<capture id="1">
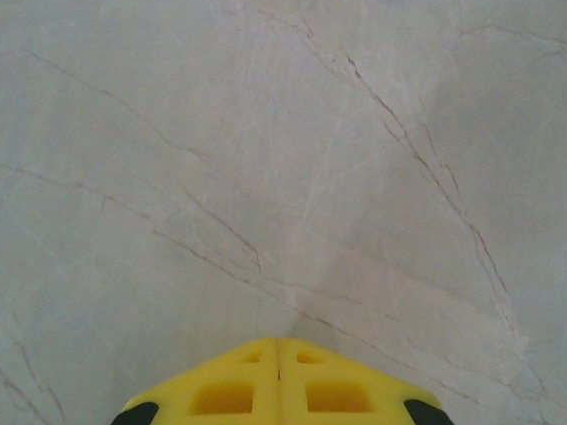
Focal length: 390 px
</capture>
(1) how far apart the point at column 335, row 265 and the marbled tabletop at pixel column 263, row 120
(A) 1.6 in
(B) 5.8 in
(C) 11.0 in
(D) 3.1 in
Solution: (A)
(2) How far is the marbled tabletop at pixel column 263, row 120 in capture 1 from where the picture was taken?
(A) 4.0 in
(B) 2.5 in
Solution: (A)
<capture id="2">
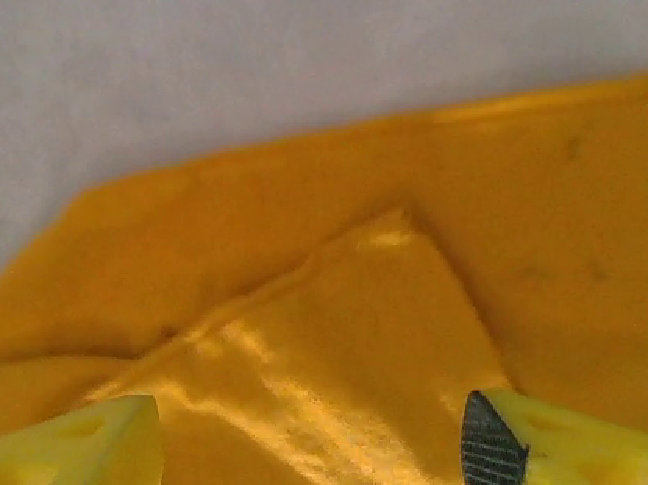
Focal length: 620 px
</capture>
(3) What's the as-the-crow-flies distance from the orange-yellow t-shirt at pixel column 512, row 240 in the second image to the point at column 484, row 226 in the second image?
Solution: 0.3 in.
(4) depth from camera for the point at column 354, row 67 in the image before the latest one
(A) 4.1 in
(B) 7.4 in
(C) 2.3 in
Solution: (A)
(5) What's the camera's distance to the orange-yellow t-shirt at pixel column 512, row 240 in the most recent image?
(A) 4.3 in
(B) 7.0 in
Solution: (B)
